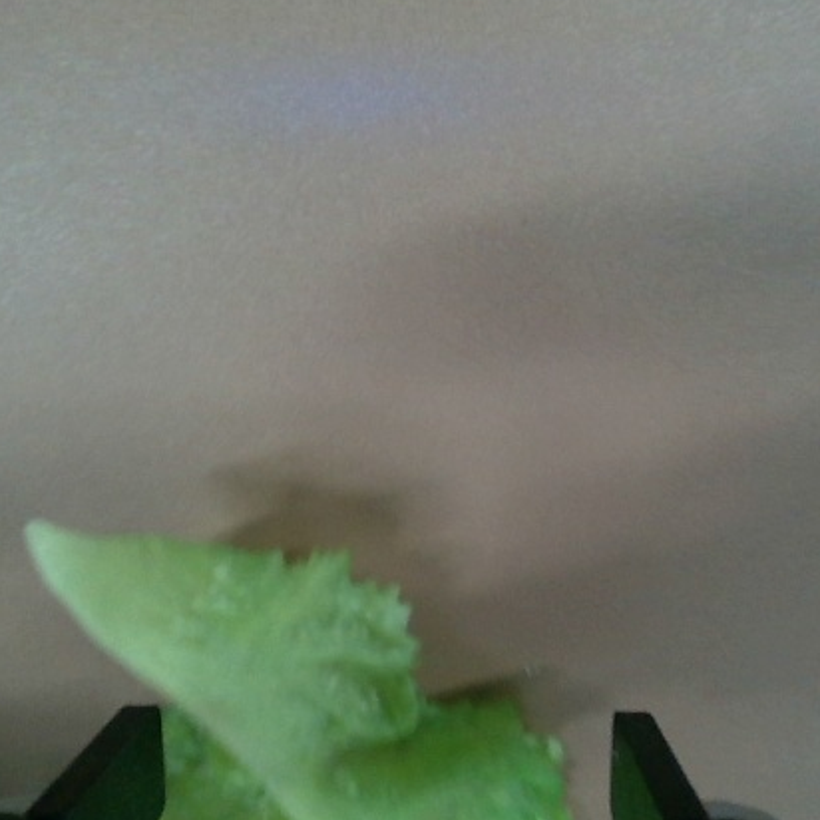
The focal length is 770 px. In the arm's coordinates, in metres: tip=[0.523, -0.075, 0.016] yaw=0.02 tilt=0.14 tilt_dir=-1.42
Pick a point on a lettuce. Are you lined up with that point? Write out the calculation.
Lettuce: at (335, 799)
Spot straight below the gripper: (394, 729)
Offset right in the picture ≈ -0.011 m
Offset up in the picture ≈ -0.009 m
Picture right, in the arm's axes = (cos(yaw), sin(yaw)) = (cos(0.02), sin(0.02)) = (1.000, 0.020)
Picture up, in the arm's axes = (-sin(yaw), cos(yaw)) = (-0.020, 1.000)
Move = offset right × picture right + offset up × picture up = -0.011 × (1.000, 0.020) + (-0.009) × (-0.020, 1.000) = (-0.011, -0.009) m
Target = tip + move = (0.523, -0.075) + (-0.011, -0.009) = (0.512, -0.084) m
Distance to move = √((-0.011)² + (-0.009)²) = 0.014 m
Lined up (within 0.02 m)? 0.014 < 0.02, so yes
